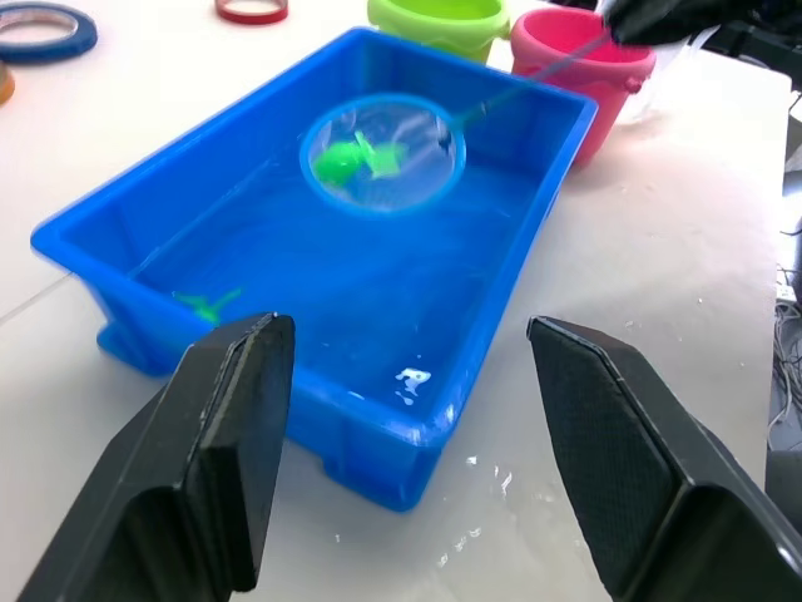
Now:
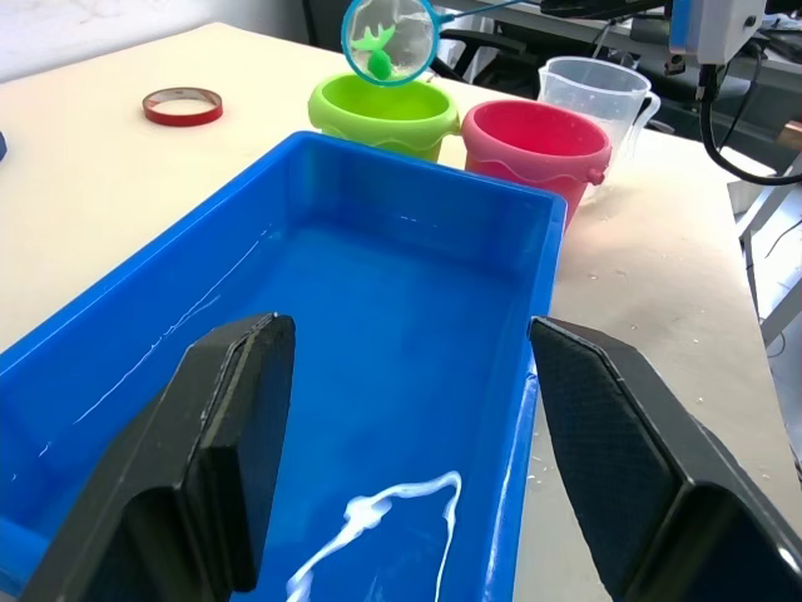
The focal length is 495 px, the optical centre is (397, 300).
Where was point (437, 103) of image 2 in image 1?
[490, 6]
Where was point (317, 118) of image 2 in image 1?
[375, 14]
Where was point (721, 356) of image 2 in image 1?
[732, 270]
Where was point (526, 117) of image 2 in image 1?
[579, 25]
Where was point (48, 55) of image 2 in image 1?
out of view
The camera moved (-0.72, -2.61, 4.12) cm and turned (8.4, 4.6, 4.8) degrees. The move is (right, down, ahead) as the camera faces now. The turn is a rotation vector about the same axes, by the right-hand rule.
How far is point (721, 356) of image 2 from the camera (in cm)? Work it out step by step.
In image 1: (732, 270)
Lens distortion: small
With the camera's turn undone = (732, 270) rotated by (-8.4, -4.6, -4.8) degrees = (676, 317)
Parallax in x = 676 - 721 = -45 px
Pixels from centre = 676 - 397 = 279 px
Depth = (focal length * move right - pixels from centre * move ahead) / parallax = (495 * (-0.72) - 279 * 4.12) / (-45) = (-356.4 - 1149.48) / (-45) = -1505.88 / (-45) = 33.5 cm
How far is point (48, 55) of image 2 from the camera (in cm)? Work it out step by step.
In image 1: out of view, so can't triangulate
Depth: about 59.2 cm
